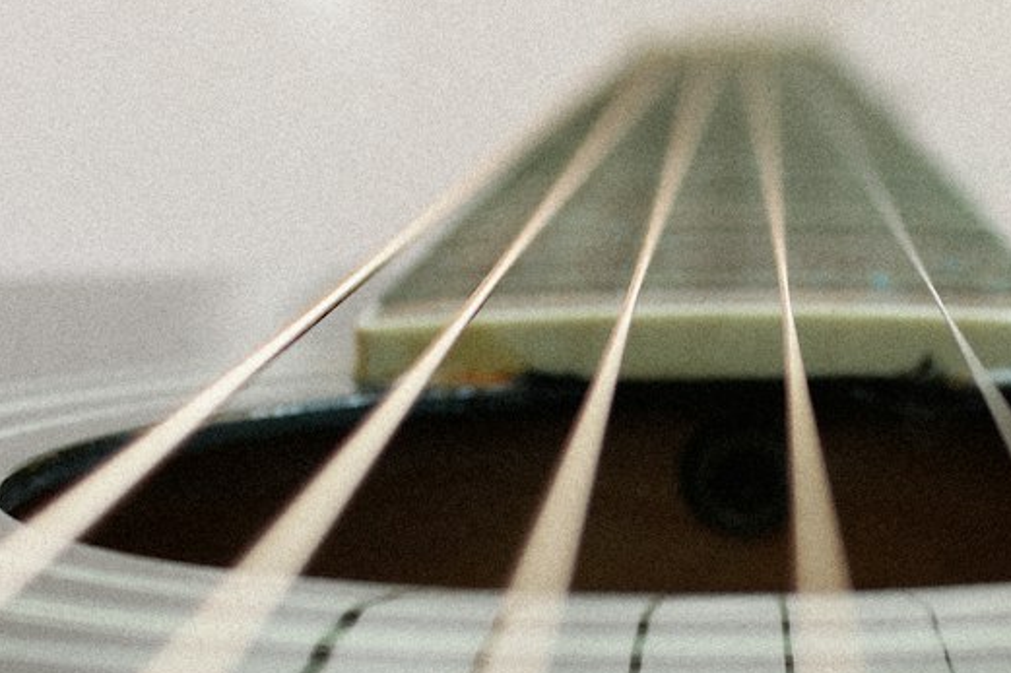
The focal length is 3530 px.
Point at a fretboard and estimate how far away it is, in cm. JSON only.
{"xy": [730, 247], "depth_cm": 28.3}
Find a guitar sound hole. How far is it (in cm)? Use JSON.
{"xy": [732, 485], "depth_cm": 25.7}
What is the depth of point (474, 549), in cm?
25.8
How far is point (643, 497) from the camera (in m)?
0.258
